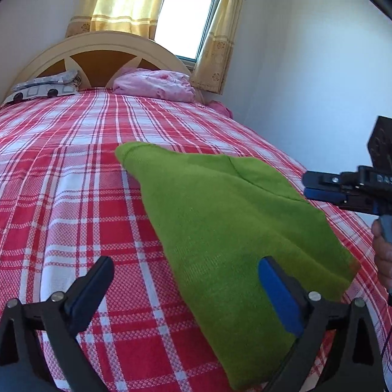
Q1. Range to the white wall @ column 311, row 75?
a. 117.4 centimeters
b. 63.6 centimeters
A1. a

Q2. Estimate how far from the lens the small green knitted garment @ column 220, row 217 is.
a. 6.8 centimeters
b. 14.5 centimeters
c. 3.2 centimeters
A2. b

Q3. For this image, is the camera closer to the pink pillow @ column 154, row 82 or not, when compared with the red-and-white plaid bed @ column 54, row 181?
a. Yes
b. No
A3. b

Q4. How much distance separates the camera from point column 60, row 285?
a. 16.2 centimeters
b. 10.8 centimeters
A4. b

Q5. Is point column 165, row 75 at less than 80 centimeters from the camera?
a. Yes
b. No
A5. b

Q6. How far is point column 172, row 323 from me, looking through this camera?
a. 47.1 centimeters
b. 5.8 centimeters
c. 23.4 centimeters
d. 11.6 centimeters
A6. d

